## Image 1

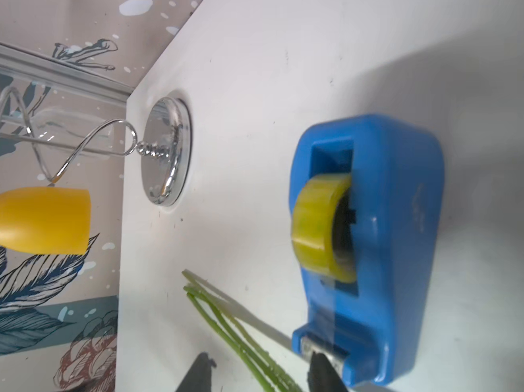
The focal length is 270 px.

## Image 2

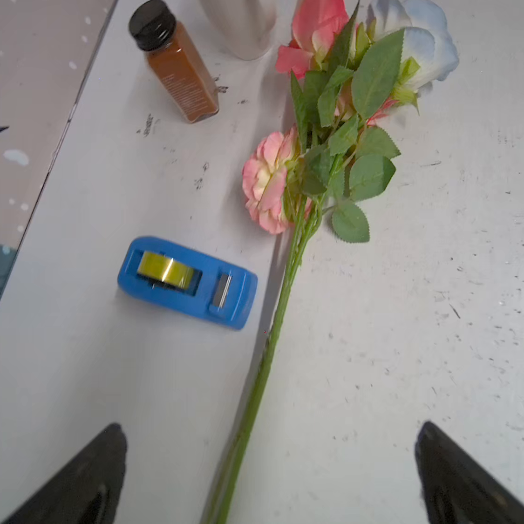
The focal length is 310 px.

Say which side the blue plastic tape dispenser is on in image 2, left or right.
left
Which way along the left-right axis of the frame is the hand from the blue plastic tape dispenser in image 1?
left
